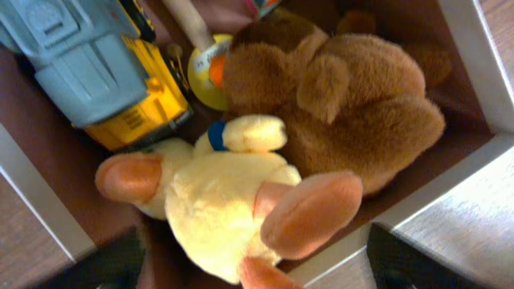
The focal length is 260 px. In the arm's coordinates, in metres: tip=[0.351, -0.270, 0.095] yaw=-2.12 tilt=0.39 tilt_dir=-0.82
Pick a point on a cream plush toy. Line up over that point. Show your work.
Cream plush toy: pixel (250, 219)
Going straight down, the gripper lands at: (252, 221)
Offset right in the image: about -0.001 m
Offset up in the image: about 0.001 m
Image right, in the arm's axes = (cos(yaw), sin(yaw)) = (cos(-2.12), sin(-2.12)) = (-0.522, -0.853)
Image up, in the arm's axes = (-sin(yaw), cos(yaw)) = (0.853, -0.522)
Move = offset right * image right + offset up * image up = -0.001 * (-0.522, -0.853) + 0.001 * (0.853, -0.522) = (0.001, 0.000) m
Target = tip + move = (0.351, -0.270) + (0.001, 0.000) = (0.352, -0.270) m
Distance to move = sqrt(0.001^2 + 0.000^2) = 0.001 m
Lined up before the move (within 0.02 m)? 0.001 < 0.02, so yes
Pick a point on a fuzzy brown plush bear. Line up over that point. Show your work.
Fuzzy brown plush bear: pixel (340, 84)
Going straight down, the gripper lands at: (252, 221)
Offset right in the image: about 0.036 m
Offset up in the image: about 0.058 m
Image right, in the arm's axes = (cos(yaw), sin(yaw)) = (cos(-2.12), sin(-2.12)) = (-0.522, -0.853)
Image up, in the arm's axes = (-sin(yaw), cos(yaw)) = (0.853, -0.522)
Move = offset right * image right + offset up * image up = 0.036 * (-0.522, -0.853) + 0.058 * (0.853, -0.522) = (0.031, -0.061) m
Target = tip + move = (0.351, -0.270) + (0.031, -0.061) = (0.382, -0.331) m
Distance to move = sqrt(0.031^2 + (-0.061)^2) = 0.068 m
Lined up before the move (within 0.02 m)? 0.068 >= 0.02, so no
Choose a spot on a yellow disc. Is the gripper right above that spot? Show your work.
Yellow disc: pixel (210, 95)
Going straight down, the gripper lands at: (252, 221)
Offset right in the image: about -0.023 m
Offset up in the image: about 0.060 m
Image right, in the arm's axes = (cos(yaw), sin(yaw)) = (cos(-2.12), sin(-2.12)) = (-0.522, -0.853)
Image up, in the arm's axes = (-sin(yaw), cos(yaw)) = (0.853, -0.522)
Move = offset right * image right + offset up * image up = -0.023 * (-0.522, -0.853) + 0.060 * (0.853, -0.522) = (0.063, -0.012) m
Target = tip + move = (0.351, -0.270) + (0.063, -0.012) = (0.414, -0.282) m
Distance to move = sqrt(0.063^2 + (-0.012)^2) = 0.064 m
Lined up (within 0.02 m)? 0.064 >= 0.02, so no
